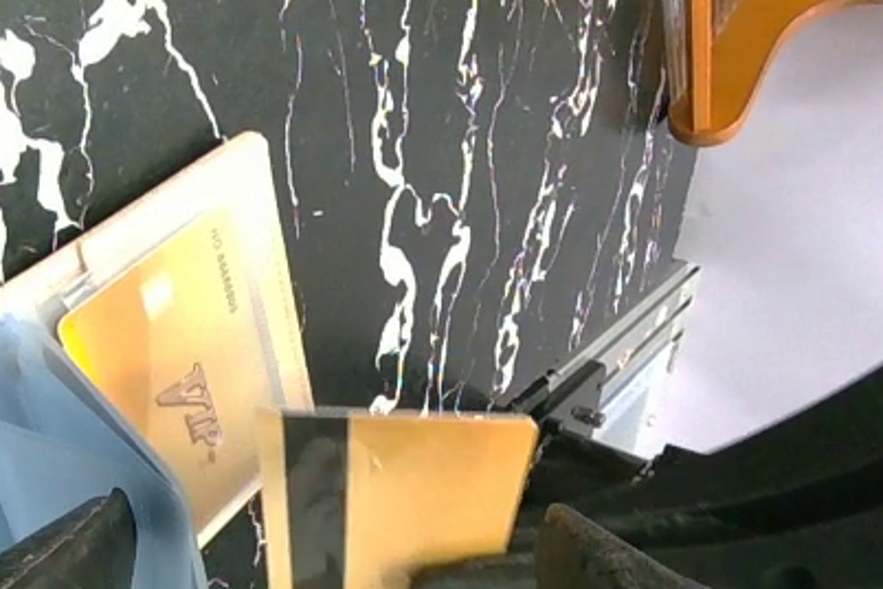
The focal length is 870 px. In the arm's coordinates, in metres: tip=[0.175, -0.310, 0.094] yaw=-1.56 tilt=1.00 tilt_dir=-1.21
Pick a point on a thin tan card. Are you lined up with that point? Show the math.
Thin tan card: at (372, 499)
Spot straight below the gripper: (35, 383)
Offset right in the picture ≈ 0.025 m
Offset up in the picture ≈ -0.015 m
Picture right, in the arm's axes = (cos(yaw), sin(yaw)) = (cos(-1.56), sin(-1.56)) = (0.011, -1.000)
Picture up, in the arm's axes = (-sin(yaw), cos(yaw)) = (1.000, 0.011)
Move = offset right × picture right + offset up × picture up = 0.025 × (0.011, -1.000) + (-0.015) × (1.000, 0.011) = (-0.015, -0.025) m
New position = tip + move = (0.175, -0.310) + (-0.015, -0.025) = (0.160, -0.335) m
Distance to move = √((-0.015)² + (-0.025)²) = 0.029 m
Lined up (within 0.02 m)? 0.029 ≥ 0.02, so no
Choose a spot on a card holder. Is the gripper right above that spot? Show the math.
Card holder: at (1, 440)
Spot straight below the gripper: (35, 383)
Offset right in the picture ≈ -0.019 m
Offset up in the picture ≈ 0.001 m
Picture right, in the arm's axes = (cos(yaw), sin(yaw)) = (cos(-1.56), sin(-1.56)) = (0.011, -1.000)
Picture up, in the arm's axes = (-sin(yaw), cos(yaw)) = (1.000, 0.011)
Move = offset right × picture right + offset up × picture up = -0.019 × (0.011, -1.000) + 0.001 × (1.000, 0.011) = (0.001, 0.019) m
New position = tip + move = (0.175, -0.310) + (0.001, 0.019) = (0.176, -0.291) m
Distance to move = √(0.001² + 0.019²) = 0.019 m
Lined up (within 0.02 m)? 0.019 < 0.02, so yes
